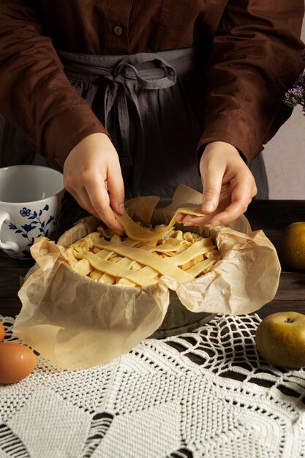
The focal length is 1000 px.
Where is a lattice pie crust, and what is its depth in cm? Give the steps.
Location: (142, 254)
Opposite edges: (67, 254), (219, 254)
Span in pixels = 219 - 67 = 152 px
Physical span ≈ 21.2 cm
Depth = focal length × physical span / span in pixels = 1000 × 21.2 / 152 = 139.5 cm
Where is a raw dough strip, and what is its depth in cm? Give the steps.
Location: (146, 260)
Opposite edges: (99, 241), (191, 278)
Span in pixels = √((191 - 99)² + (278 - 241)²) = 99 px
Physical span ≈ 13.4 cm
Depth = focal length × physical span / span in pixels = 1000 × 13.4 / 99 = 135.4 cm
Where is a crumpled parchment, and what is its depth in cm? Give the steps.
Location: (136, 312)
Opposite edges: (15, 323), (274, 253)
Span in pixels = √((274 - 15)² + (323 - 253)²) = 268 px
Physical span ≈ 35.3 cm
Depth = focal length × physical span / span in pixels = 1000 × 35.3 / 268 = 131.7 cm
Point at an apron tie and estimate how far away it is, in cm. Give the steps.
Location: (126, 95)
Opposite edges: (120, 61), (137, 193)
Span in pixels = √((137 - 120)² + (193 - 61)²) = 133 px
Physical span ≈ 21.7 cm
Depth = focal length × physical span / span in pixels = 1000 × 21.7 / 133 = 163.2 cm
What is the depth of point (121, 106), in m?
1.639
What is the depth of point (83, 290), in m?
1.302
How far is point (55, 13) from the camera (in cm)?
159.4
